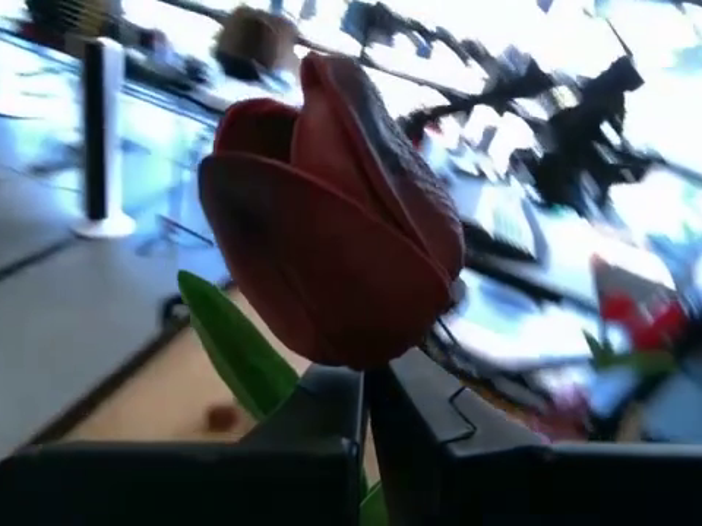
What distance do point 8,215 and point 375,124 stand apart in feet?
8.960

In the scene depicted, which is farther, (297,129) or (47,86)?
(47,86)

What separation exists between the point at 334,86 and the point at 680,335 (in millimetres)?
810

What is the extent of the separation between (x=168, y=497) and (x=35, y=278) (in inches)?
91.09

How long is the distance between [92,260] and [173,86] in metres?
0.881

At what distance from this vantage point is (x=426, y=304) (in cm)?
9.1

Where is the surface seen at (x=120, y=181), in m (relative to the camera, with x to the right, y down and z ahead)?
(-1.387, -0.488, 2.756)

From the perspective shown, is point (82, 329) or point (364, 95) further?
point (82, 329)

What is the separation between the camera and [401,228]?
0.090m

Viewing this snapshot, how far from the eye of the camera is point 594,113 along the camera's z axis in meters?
0.634

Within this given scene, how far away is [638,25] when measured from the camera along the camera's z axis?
291.4cm

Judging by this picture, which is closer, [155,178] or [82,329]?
[82,329]

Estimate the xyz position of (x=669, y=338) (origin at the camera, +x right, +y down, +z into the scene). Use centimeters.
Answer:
(47.3, 11.2, 72.7)

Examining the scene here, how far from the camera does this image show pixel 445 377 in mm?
80

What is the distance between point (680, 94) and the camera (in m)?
2.992

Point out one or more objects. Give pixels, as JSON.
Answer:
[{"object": "green leaf", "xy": [234, 351]}]

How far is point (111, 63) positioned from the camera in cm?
191.9

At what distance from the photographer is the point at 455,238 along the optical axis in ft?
0.320
